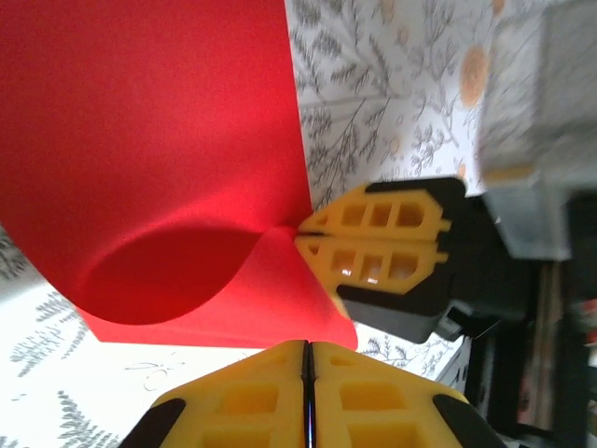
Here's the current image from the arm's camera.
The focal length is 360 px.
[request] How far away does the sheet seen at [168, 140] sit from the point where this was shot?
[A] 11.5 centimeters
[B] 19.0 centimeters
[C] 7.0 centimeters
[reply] A
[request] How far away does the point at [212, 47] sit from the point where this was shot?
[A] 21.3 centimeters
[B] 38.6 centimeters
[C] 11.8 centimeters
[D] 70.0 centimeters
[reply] C
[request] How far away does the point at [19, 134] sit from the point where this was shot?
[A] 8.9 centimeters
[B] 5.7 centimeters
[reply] A
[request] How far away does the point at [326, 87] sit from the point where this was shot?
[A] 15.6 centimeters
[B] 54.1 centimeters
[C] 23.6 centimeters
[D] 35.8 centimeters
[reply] A
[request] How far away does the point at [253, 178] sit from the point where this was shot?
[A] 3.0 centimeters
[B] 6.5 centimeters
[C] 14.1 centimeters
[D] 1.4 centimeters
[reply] C
